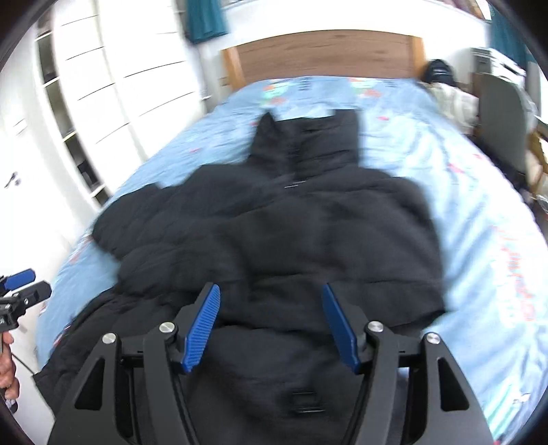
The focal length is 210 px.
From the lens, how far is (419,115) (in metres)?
0.676

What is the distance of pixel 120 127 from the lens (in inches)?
34.83

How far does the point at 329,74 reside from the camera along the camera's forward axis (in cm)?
114.0

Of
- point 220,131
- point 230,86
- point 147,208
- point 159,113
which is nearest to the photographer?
point 147,208

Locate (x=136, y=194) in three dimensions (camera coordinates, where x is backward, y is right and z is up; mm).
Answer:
(-422, -323, 86)

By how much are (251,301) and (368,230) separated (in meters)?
0.144

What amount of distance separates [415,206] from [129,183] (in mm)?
913

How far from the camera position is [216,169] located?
1.329ft

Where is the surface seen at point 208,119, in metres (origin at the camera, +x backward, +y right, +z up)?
(-1.095, -0.377, 0.665)

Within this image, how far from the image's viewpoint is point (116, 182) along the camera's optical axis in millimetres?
950

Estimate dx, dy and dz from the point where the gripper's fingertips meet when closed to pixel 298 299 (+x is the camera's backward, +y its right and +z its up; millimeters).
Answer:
(-48, 23, -24)

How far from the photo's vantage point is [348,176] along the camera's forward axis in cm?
30.9

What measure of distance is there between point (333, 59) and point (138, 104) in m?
1.326

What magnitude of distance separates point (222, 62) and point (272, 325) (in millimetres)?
1959

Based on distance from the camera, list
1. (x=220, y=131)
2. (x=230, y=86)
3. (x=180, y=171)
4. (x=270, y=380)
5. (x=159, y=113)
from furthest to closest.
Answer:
(x=230, y=86)
(x=159, y=113)
(x=220, y=131)
(x=180, y=171)
(x=270, y=380)

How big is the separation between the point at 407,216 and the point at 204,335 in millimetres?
239

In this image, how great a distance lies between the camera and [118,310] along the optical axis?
0.236 meters

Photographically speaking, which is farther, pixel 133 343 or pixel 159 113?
pixel 159 113

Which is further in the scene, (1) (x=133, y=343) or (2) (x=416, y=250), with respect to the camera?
(2) (x=416, y=250)

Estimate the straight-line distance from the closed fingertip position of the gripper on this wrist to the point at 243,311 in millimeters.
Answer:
73

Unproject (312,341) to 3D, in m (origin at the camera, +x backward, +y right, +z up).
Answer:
(-0.163, 0.036, -0.097)

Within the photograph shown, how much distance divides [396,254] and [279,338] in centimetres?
13.7

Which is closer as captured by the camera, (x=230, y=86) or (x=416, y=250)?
(x=416, y=250)

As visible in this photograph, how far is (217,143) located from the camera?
0.729 m

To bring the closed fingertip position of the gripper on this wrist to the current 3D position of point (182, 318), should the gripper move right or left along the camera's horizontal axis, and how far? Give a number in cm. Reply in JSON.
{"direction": "left", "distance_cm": 4.0}

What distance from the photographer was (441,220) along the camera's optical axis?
279 millimetres

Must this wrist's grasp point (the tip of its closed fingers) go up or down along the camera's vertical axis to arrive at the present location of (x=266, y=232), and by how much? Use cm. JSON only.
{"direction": "up", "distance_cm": 3.4}
